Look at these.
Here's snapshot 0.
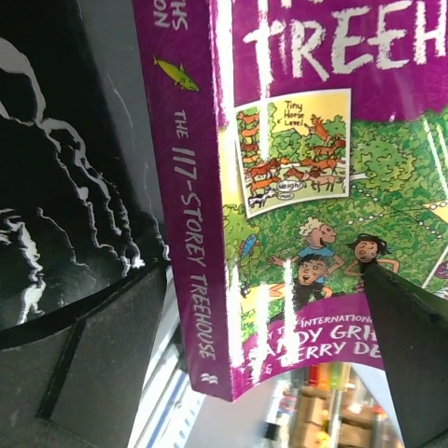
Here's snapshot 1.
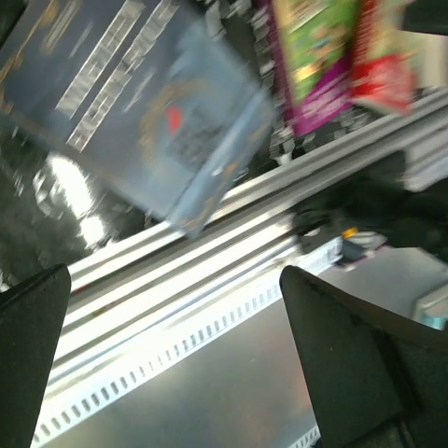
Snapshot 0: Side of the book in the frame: right.
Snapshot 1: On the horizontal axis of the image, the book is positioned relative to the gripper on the left.
